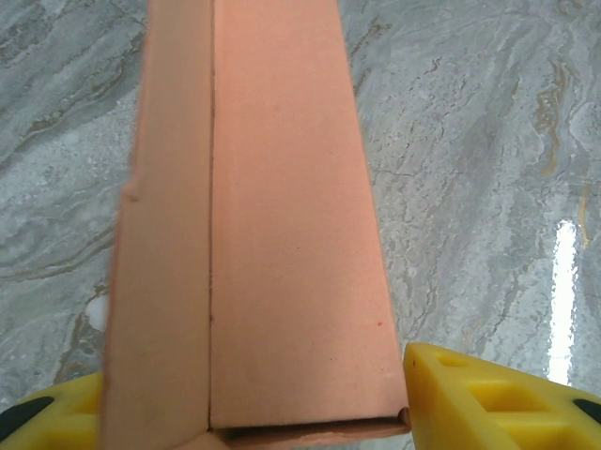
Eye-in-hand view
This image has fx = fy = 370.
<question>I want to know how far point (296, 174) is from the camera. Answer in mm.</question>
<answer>Point (296, 174) lies at roughly 89 mm from the camera.</answer>
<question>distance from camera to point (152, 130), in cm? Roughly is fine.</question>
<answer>Point (152, 130) appears at a camera distance of 6 cm.</answer>
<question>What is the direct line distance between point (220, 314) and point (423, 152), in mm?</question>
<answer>As the crow flies, point (220, 314) to point (423, 152) is 161 mm.</answer>
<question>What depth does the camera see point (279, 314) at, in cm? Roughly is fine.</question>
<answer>In this image, the depth of point (279, 314) is roughly 8 cm.</answer>
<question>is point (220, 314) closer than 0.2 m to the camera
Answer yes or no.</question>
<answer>yes</answer>
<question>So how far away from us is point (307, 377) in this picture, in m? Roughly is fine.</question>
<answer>Looking through the camera, point (307, 377) is about 0.07 m away.</answer>
